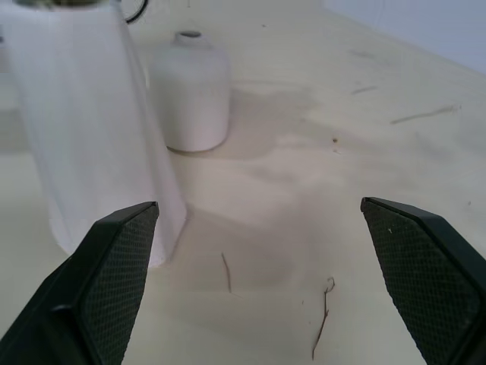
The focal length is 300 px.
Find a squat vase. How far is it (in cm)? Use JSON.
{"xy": [191, 90], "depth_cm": 23.9}
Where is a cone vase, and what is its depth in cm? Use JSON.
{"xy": [98, 130], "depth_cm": 12.4}
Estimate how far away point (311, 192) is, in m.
0.262
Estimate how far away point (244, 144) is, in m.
0.304
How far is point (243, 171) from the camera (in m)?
0.274
